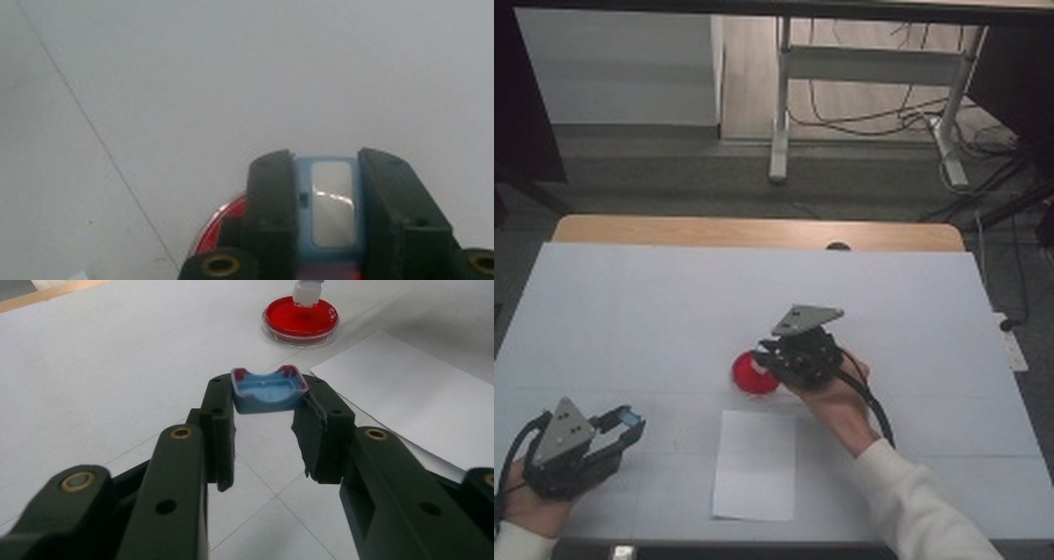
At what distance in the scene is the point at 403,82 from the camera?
0.218m

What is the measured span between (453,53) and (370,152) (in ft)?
0.517

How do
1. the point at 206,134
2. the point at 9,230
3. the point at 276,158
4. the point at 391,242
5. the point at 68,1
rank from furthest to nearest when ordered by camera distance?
the point at 68,1
the point at 206,134
the point at 9,230
the point at 276,158
the point at 391,242

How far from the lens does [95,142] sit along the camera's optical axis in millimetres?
203

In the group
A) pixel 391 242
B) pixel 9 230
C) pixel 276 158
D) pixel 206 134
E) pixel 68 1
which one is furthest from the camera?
pixel 68 1

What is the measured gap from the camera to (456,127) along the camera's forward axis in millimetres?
201

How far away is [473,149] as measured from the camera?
0.638 ft

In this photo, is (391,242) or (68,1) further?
(68,1)

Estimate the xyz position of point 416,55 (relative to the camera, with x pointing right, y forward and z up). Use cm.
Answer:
(8.3, 22.8, 4.1)

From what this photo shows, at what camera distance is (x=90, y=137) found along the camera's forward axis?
0.205 metres

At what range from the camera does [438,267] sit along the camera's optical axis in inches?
2.82

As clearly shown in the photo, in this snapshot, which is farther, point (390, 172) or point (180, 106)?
point (180, 106)

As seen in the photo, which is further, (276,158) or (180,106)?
(180,106)

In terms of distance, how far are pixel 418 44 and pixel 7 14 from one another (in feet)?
0.683

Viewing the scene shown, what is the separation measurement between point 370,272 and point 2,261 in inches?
5.54

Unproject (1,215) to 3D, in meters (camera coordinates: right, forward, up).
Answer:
(-0.092, 0.184, -0.029)

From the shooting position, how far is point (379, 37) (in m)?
0.237

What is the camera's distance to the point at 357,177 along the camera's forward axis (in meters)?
0.094

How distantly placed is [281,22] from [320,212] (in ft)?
0.561

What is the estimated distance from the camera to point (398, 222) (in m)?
0.073

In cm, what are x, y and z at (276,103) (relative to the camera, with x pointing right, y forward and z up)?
(1.4, 21.2, 1.6)

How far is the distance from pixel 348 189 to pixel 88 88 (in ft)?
0.529

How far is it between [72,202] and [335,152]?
10.5cm
